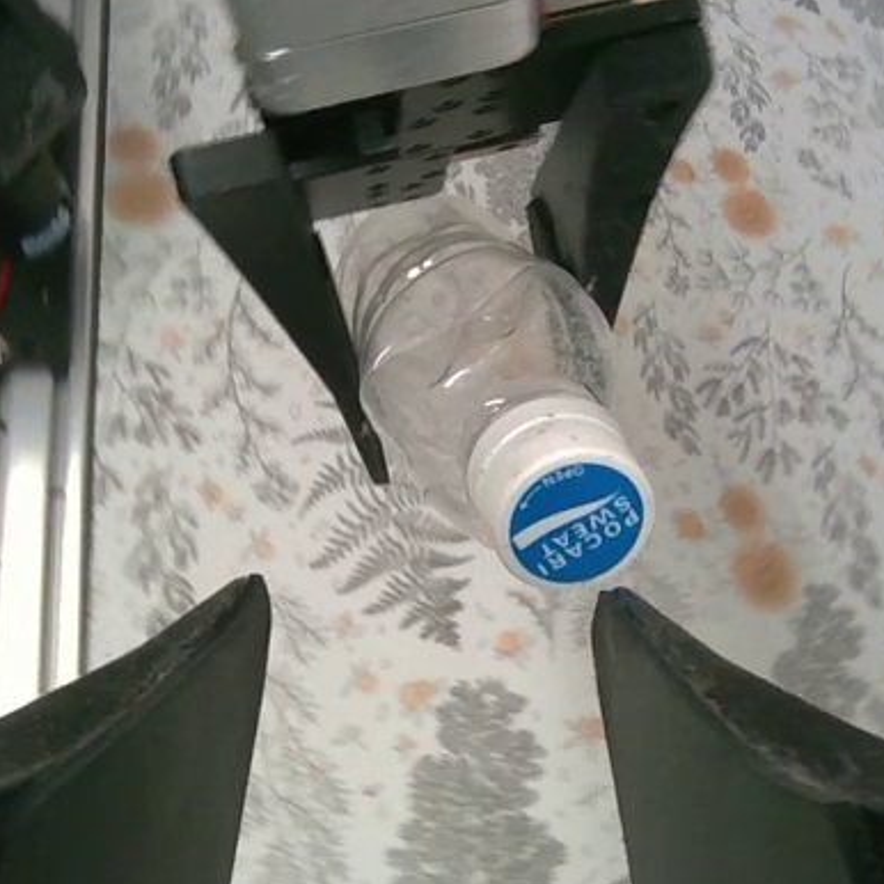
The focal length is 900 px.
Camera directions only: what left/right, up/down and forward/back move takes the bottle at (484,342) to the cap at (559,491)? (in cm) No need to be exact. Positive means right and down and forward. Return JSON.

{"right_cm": 1, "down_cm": 3, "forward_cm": -3}

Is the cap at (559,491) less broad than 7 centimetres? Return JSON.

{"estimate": true}

